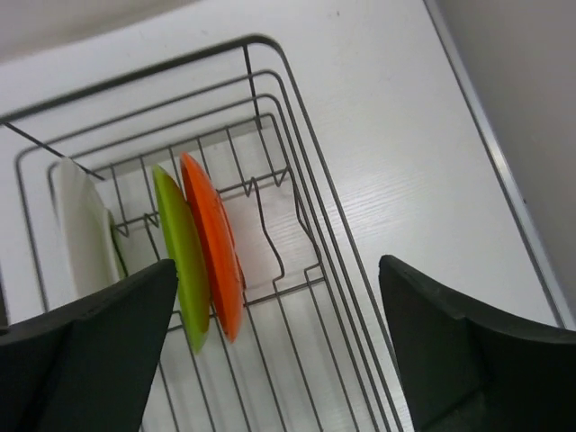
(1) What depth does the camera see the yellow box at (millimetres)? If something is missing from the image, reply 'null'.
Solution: null
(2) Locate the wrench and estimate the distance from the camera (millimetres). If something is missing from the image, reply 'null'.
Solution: null
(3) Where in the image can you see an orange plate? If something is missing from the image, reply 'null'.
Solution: x=211, y=252
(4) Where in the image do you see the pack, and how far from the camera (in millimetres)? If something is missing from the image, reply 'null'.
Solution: null
